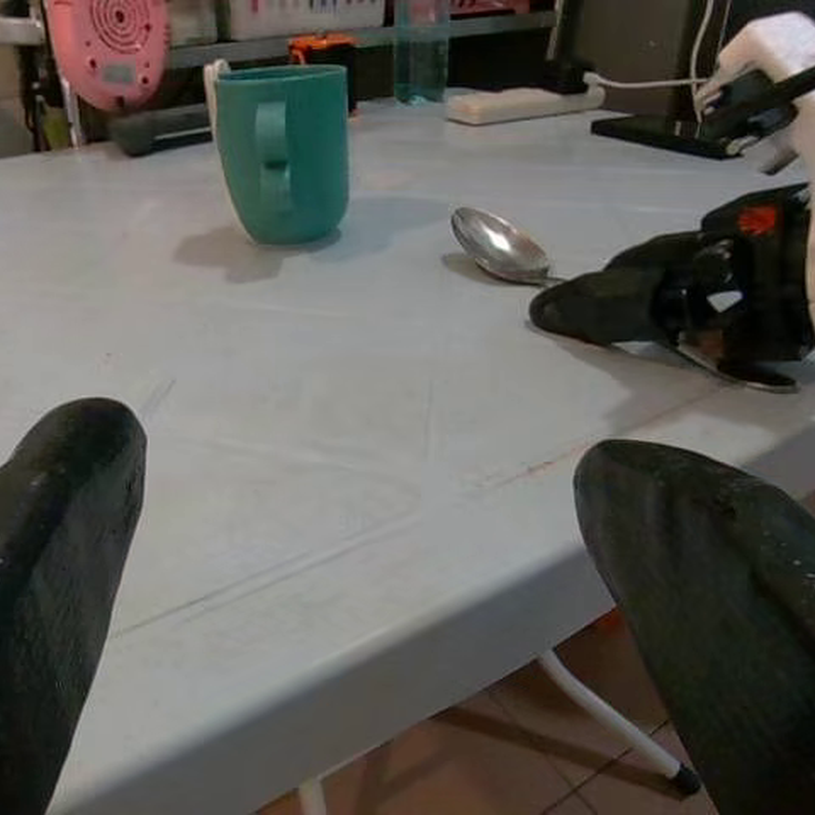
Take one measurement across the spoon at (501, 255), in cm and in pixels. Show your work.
Real size ≈ 2.6 cm
Edge pixels: (490, 273), (518, 231)
Size in the image = √((518 - 490)² + (273 - 231)²) = 50 px
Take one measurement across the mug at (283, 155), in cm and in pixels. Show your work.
Real size ≈ 7.0 cm
Edge pixels: (222, 157), (347, 153)
Size in the image = √((347 - 222)² + (157 - 153)²) = 125 px
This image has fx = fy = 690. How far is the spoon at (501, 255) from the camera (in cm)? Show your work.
Distance = focal length × real size / size in the image = 690 × 2.6 / 50 = 35.9 cm
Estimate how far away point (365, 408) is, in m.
0.255
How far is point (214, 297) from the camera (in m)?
0.354
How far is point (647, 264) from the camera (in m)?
0.257
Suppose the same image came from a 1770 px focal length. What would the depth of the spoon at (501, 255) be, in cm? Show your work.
Distance = focal length × real size / size in the image = 1770 × 2.6 / 50 = 92.0 cm
